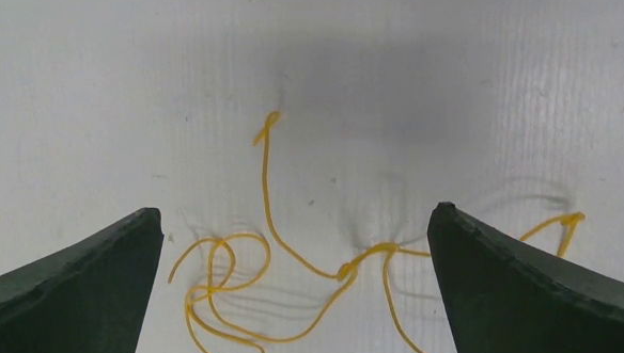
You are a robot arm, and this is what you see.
[request] whether point (468, 121) is farther from the viewer than point (483, 279)
Reply YES or NO.
[reply] YES
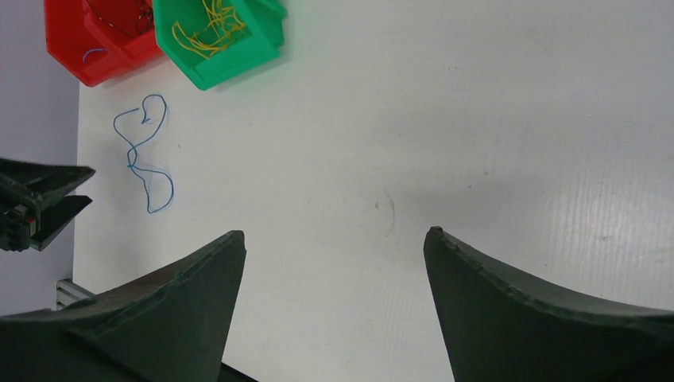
[request] whether point (633, 181) is farther from the viewer than point (94, 269)
Reply YES or NO.
[reply] NO
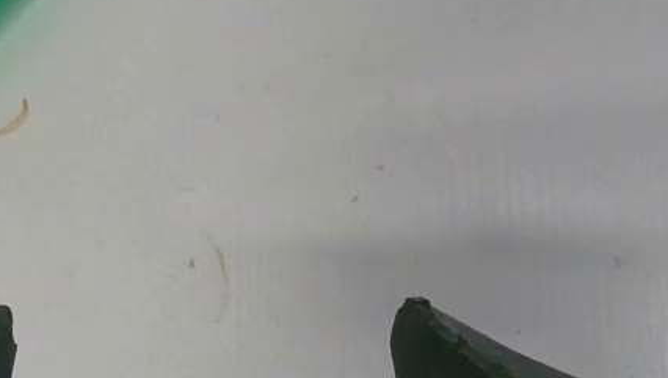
[request] whether point (472, 237) is farther from the viewer than point (196, 50)
Reply YES or NO.
[reply] NO
